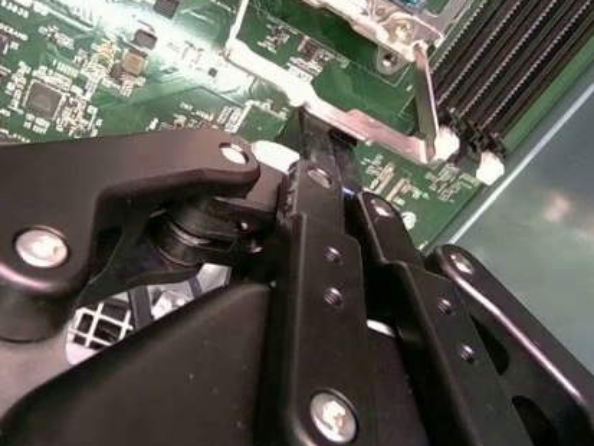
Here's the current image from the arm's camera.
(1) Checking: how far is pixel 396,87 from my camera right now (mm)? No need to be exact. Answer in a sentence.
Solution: The depth of pixel 396,87 is 202 mm.
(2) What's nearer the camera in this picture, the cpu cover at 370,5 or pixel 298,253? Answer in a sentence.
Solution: Looking at the cpu cover at 370,5 and pixel 298,253, what sits nearer the lens is pixel 298,253.
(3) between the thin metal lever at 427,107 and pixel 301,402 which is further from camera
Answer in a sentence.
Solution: For the thin metal lever at 427,107 versus pixel 301,402, the deeper object is the thin metal lever at 427,107.
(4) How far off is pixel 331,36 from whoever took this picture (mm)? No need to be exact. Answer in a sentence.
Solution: Measured from the camera, pixel 331,36 is 190 mm away.
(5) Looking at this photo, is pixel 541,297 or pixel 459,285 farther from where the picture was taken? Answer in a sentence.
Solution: Between pixel 541,297 and pixel 459,285, the object deeper in the scene is pixel 541,297.
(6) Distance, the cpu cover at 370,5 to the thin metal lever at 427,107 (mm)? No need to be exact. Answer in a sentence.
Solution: distance from the cpu cover at 370,5 to the thin metal lever at 427,107 is roughly 39 mm
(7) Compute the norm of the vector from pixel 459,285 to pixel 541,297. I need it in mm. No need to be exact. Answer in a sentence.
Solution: Between pixel 459,285 and pixel 541,297, the distance is 82 mm.
